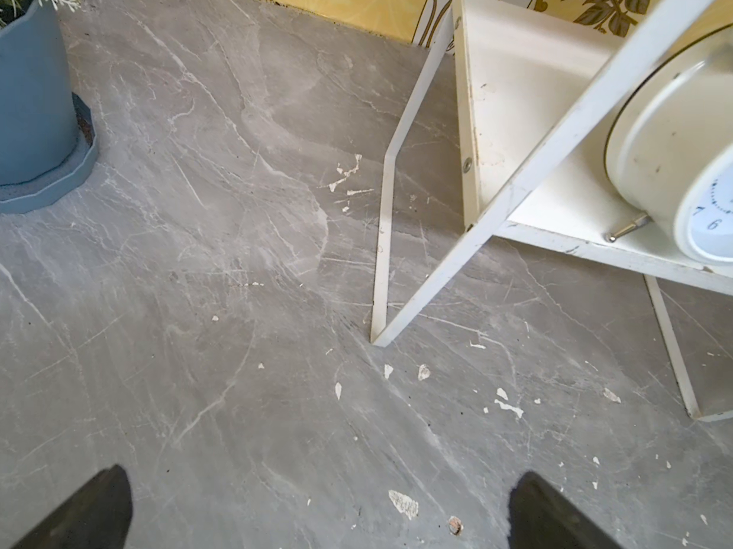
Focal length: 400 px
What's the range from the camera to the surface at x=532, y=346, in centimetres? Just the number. 37.1
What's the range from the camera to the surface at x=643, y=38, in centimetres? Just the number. 12.2
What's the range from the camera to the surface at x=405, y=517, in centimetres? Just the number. 27.3
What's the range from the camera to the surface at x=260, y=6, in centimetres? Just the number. 49.9
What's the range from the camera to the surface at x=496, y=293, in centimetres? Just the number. 38.8
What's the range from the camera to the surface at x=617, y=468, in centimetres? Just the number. 34.0
